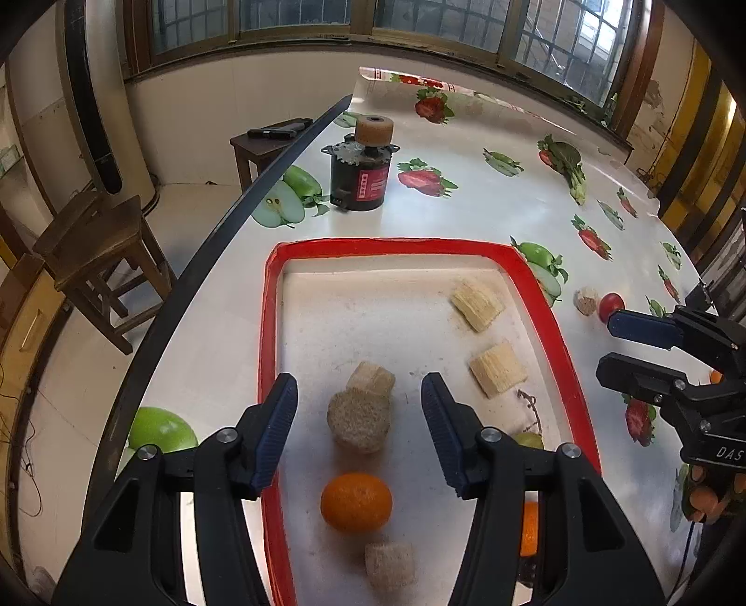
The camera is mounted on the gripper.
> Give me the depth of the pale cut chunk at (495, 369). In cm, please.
16.1 cm.
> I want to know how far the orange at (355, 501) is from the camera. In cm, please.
11.1 cm.
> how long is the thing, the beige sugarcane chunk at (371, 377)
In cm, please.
2.4 cm.
